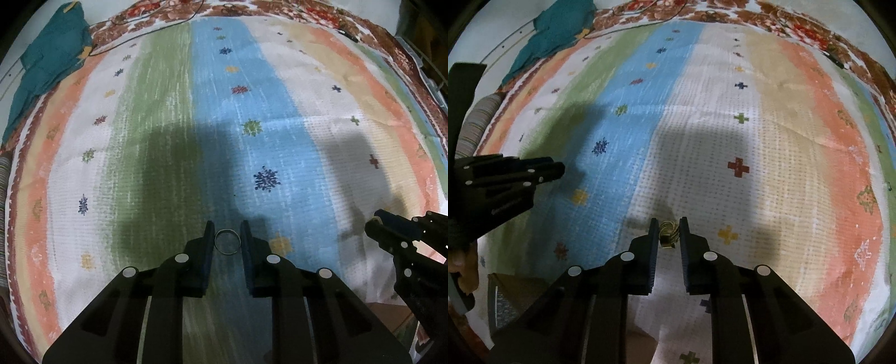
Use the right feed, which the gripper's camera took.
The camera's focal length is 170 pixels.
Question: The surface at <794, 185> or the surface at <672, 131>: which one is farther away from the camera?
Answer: surface at <672, 131>

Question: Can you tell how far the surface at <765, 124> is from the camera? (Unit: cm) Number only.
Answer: 15.5

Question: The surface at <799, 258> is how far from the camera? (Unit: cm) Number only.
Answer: 10.5

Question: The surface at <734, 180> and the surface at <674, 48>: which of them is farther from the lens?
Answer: surface at <674, 48>

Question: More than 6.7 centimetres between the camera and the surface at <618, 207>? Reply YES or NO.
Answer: YES

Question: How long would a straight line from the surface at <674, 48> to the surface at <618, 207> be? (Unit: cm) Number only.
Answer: 29.4

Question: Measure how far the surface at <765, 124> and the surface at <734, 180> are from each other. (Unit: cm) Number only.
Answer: 7.7

